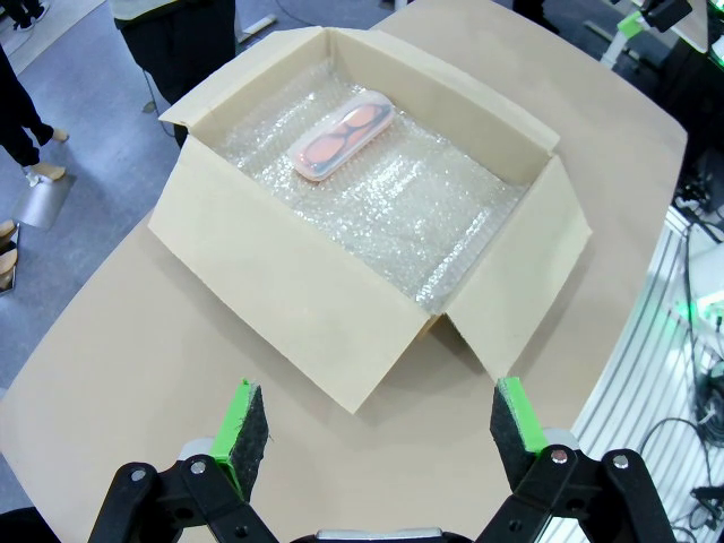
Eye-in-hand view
> How far does the camera sit from the pink case seen at column 343, row 135?
Options: 52 cm | 98 cm | 187 cm | 27 cm
52 cm
> Which is the far one, the box seen at column 284, row 283 or point column 311, row 198?
Options: point column 311, row 198 | the box seen at column 284, row 283
point column 311, row 198
> Guess how far point column 404, row 161 is from the lens.
Options: 77 cm | 25 cm | 53 cm | 37 cm
53 cm
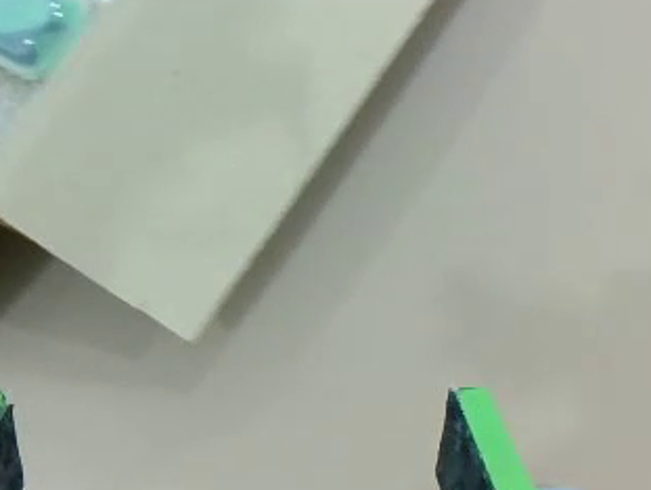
> How far does the camera sit from point column 413, row 357?
Options: 18 cm | 85 cm | 39 cm | 9 cm
39 cm
> Which is the far one, point column 214, row 97 or point column 605, row 53?
Options: point column 214, row 97 | point column 605, row 53
point column 605, row 53
> Guess how far point column 72, row 28 is from the lens.
Options: 90 cm | 60 cm | 40 cm
40 cm
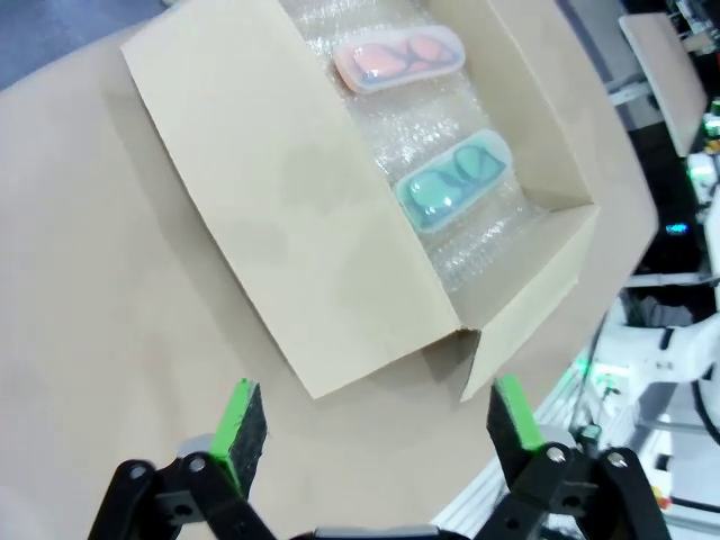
> How far does the camera sit from point column 156, row 187?
Options: 30 cm | 6 cm | 3 cm | 14 cm
30 cm
> Which is the far one, point column 156, row 497 or the mint green case seen at column 456, row 181?
Options: point column 156, row 497 | the mint green case seen at column 456, row 181
the mint green case seen at column 456, row 181
> Guess how far point column 304, row 119 is from the lens.
Options: 27 cm | 47 cm
27 cm
